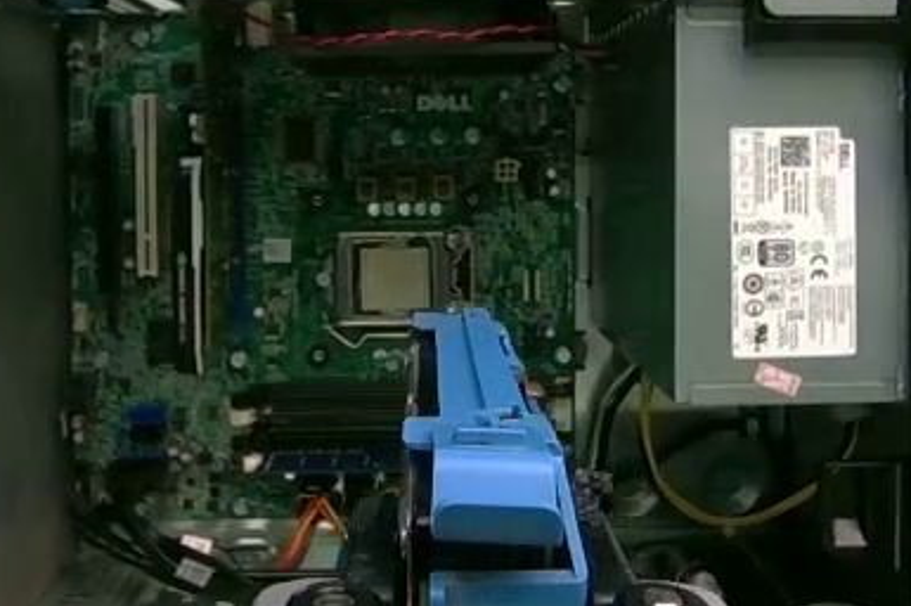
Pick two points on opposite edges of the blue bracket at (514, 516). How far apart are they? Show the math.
True size ~ 2.1 cm
Endpoints: (430, 523), (574, 512)
Size in the image = sqrt((574 - 430)**2 + (523 - 512)**2) = 144 px
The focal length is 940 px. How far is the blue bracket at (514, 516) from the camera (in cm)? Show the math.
Depth = focal length * true size / size in the image = 940 * 2.1 / 144 = 13.7 cm
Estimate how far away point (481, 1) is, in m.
0.311
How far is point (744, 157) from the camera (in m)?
0.314
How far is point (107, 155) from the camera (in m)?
0.444
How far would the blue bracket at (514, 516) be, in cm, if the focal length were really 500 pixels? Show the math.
Depth = focal length * true size / size in the image = 500 * 2.1 / 144 = 7.3 cm
